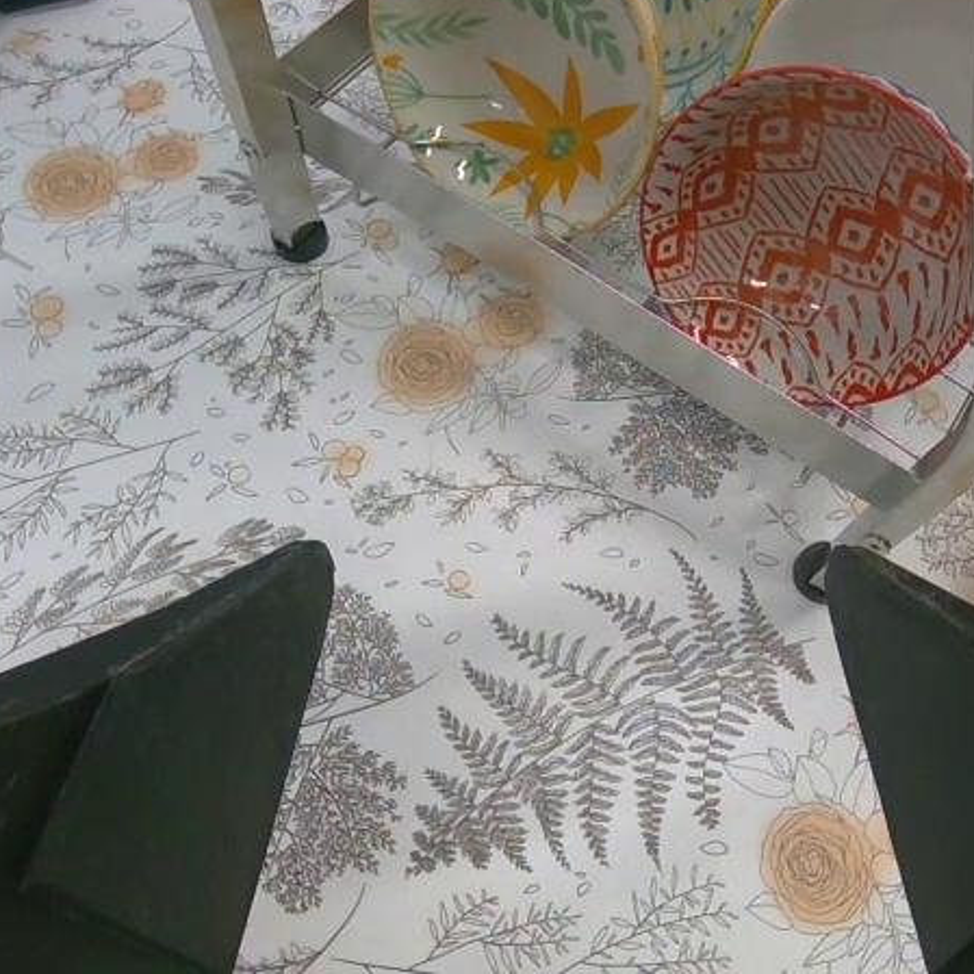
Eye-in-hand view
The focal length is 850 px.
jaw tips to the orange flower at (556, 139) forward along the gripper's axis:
9.2 inches
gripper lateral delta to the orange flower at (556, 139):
0.5 inches left
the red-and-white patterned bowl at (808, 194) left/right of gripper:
right
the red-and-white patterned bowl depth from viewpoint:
11.7 inches
